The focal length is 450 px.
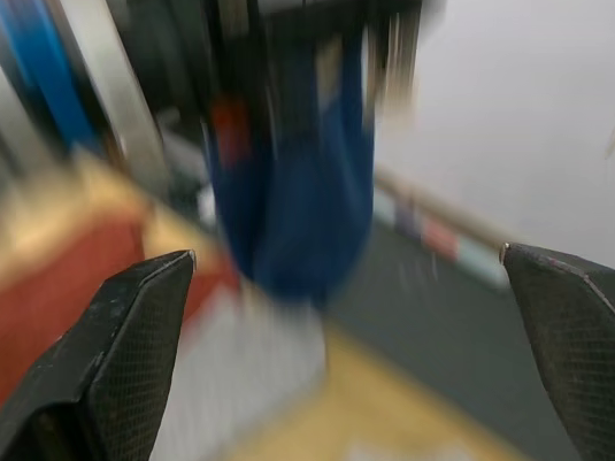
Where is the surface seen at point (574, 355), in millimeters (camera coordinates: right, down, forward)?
(46, 22, 77)

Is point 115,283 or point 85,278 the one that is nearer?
point 115,283

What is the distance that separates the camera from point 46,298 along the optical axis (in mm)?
334

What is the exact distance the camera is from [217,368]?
30.4cm

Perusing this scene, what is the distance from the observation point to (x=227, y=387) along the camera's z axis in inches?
11.60

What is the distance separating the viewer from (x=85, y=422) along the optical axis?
58 millimetres

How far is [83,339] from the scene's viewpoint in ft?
0.21

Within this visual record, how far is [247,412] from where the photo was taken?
285 millimetres

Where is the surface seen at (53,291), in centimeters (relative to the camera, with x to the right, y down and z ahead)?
(-19.1, 4.6, 33.9)

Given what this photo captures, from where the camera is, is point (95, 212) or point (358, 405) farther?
point (95, 212)

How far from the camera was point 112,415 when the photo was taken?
0.209 ft

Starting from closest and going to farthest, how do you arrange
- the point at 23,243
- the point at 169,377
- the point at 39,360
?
the point at 39,360 < the point at 169,377 < the point at 23,243

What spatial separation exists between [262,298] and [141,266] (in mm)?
254

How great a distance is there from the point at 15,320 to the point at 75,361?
0.32m

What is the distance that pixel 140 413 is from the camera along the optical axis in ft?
0.24

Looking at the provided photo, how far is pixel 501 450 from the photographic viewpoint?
26.1 centimetres

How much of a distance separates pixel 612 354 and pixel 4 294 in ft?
1.26

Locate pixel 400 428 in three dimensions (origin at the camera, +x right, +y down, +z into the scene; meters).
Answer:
(0.056, 0.119, 0.275)

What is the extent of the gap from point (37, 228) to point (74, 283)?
0.08 m

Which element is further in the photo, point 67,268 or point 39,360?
point 67,268

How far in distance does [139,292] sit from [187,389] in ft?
0.80

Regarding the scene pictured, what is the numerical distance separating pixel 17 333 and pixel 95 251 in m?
0.08

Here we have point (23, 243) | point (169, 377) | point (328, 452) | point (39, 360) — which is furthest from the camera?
point (23, 243)
